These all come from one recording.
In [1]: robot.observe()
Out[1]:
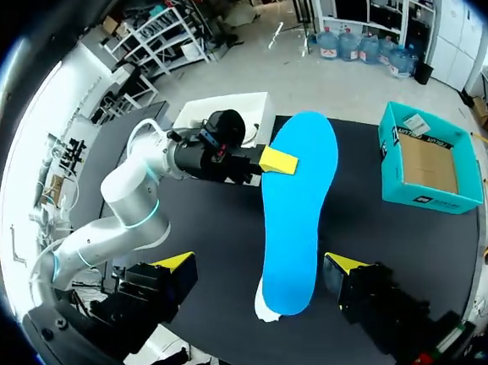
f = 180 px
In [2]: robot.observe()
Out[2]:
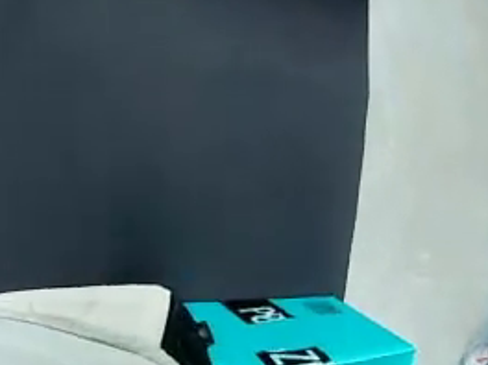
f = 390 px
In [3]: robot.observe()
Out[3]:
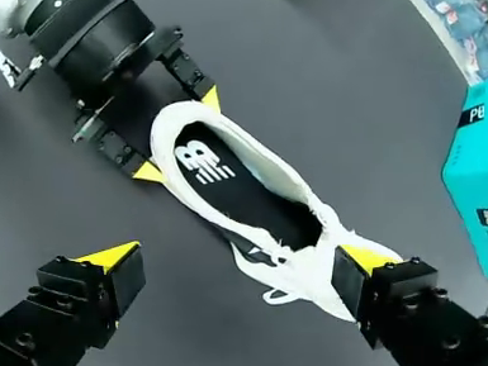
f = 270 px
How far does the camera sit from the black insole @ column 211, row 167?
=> 0.260 meters
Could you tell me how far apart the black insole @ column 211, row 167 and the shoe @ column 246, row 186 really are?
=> 0.041 meters
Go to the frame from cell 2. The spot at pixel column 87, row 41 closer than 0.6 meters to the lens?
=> yes
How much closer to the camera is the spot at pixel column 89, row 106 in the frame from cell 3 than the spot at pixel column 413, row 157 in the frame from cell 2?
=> 1.351 meters
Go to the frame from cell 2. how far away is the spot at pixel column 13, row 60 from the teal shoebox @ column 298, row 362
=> 0.380 meters
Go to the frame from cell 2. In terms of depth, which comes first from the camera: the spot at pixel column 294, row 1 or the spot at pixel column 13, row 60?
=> the spot at pixel column 13, row 60
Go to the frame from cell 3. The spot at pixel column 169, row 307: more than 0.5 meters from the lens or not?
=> no
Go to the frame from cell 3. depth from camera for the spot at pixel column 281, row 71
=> 0.319 meters
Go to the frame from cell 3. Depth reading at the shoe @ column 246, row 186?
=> 0.275 meters
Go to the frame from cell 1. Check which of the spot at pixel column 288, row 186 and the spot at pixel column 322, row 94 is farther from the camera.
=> the spot at pixel column 322, row 94
